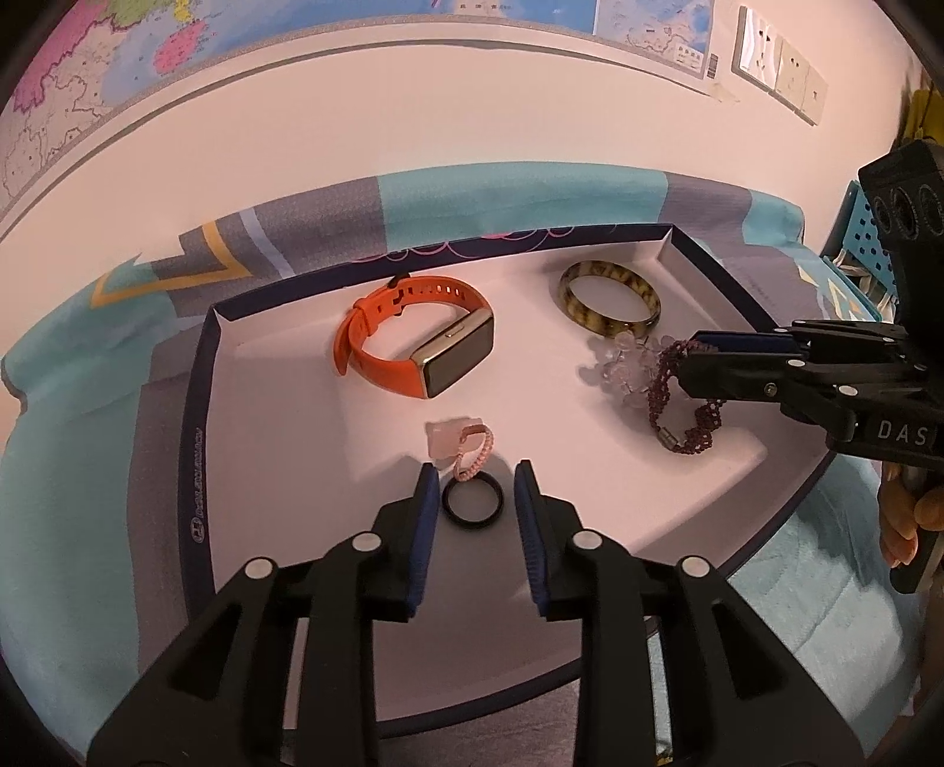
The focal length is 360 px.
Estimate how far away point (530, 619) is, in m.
0.10
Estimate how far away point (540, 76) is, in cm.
18.3
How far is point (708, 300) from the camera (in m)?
0.20
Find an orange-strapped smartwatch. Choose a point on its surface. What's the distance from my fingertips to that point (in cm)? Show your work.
Where the fingertips would meet: pixel (473, 476), depth ≈ 13.1 cm
Orange-strapped smartwatch: pixel (464, 344), depth ≈ 14.7 cm
Ahead = object depth − fingertip depth = 14.7 − 13.1 = 1.6 cm
Right of the fingertips ≈ -0.4 cm
Down from the fingertips ≈ -5.0 cm
Total distance = √(ahead² + right² + down²) = √(1.6² + (-0.4)² + (-5.0)²) = 5.3 cm
